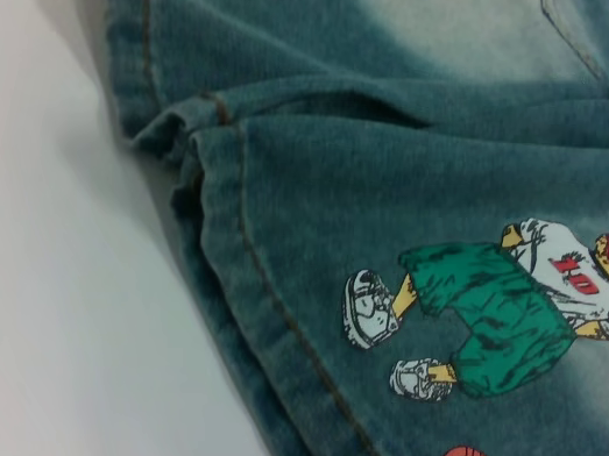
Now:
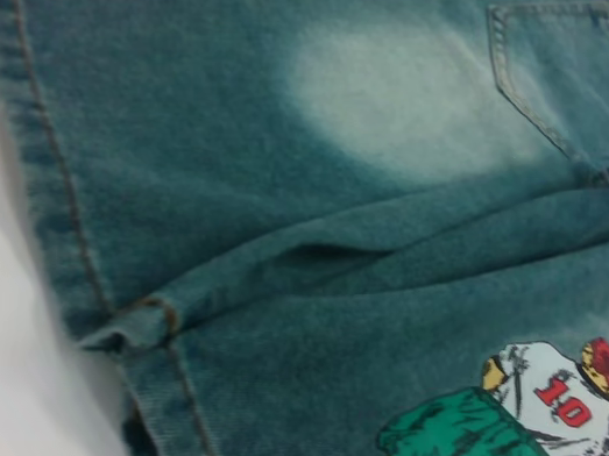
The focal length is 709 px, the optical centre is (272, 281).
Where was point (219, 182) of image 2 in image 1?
[277, 39]
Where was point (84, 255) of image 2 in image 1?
[148, 70]
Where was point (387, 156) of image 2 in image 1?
[434, 49]
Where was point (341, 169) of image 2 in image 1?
[391, 52]
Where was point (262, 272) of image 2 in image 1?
[315, 114]
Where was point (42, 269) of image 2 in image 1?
[110, 80]
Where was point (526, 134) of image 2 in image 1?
[566, 57]
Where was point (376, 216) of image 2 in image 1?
[424, 88]
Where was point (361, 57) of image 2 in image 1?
out of view
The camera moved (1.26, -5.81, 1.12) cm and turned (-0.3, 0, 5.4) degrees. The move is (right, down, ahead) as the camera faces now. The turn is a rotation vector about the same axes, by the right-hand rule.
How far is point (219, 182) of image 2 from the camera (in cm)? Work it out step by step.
In image 1: (277, 39)
Lens distortion: small
Corrected for the turn = (277, 39) rotated by (0.3, 0, -5.4) degrees = (254, 35)
Disparity in y = 35 - 182 = -147 px
Pixels from centre = 35 - 281 = -246 px
Depth = (focal length * move down - pixels from centre * move ahead) / disparity = (709 * (-5.81) - (-246) * 1.12) / (-147) = (-4119.29 - (-275.52)) / (-147) = -3843.77 / (-147) = 26.1 cm
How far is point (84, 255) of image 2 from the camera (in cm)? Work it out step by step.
In image 1: (148, 70)
Lens distortion: small
Corrected for the turn = (148, 70) rotated by (0.3, 0, -5.4) degrees = (128, 79)
Disparity in y = 79 - 255 = -176 px
Pixels from centre = 79 - 281 = -202 px
Depth = (focal length * move down - pixels from centre * move ahead) / disparity = (709 * (-5.81) - (-202) * 1.12) / (-176) = (-4119.29 - (-226.24)) / (-176) = -3893.05 / (-176) = 22.1 cm
